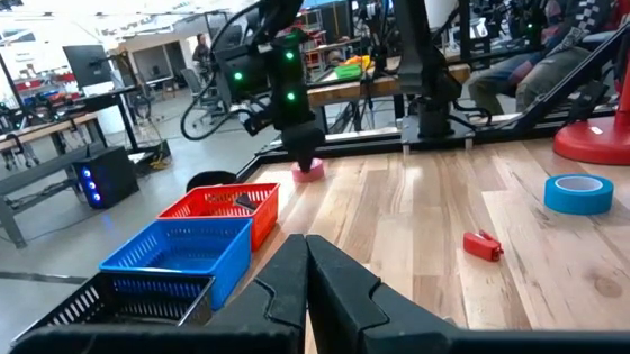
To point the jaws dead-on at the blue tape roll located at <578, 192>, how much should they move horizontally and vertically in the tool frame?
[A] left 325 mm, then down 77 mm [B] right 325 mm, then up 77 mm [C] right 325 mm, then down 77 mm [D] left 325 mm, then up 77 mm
C
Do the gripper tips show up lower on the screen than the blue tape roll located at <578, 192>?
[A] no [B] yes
B
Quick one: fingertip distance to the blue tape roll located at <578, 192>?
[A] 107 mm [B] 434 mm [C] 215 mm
B
